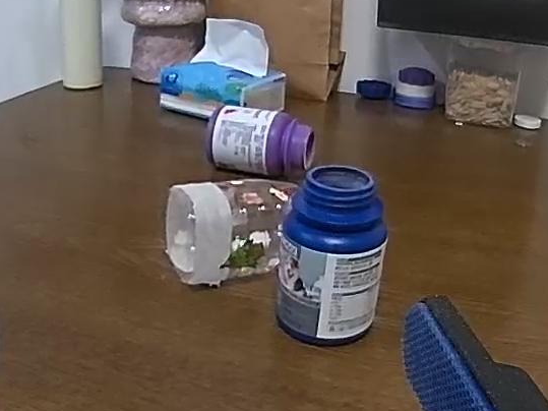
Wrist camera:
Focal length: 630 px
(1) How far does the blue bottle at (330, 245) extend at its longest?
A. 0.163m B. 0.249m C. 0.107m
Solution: C. 0.107m
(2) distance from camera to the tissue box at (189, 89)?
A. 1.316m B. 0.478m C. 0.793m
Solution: C. 0.793m
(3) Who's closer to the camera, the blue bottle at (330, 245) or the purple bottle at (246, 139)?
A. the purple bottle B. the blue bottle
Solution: B. the blue bottle
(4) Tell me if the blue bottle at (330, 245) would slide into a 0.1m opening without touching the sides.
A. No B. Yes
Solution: B. Yes
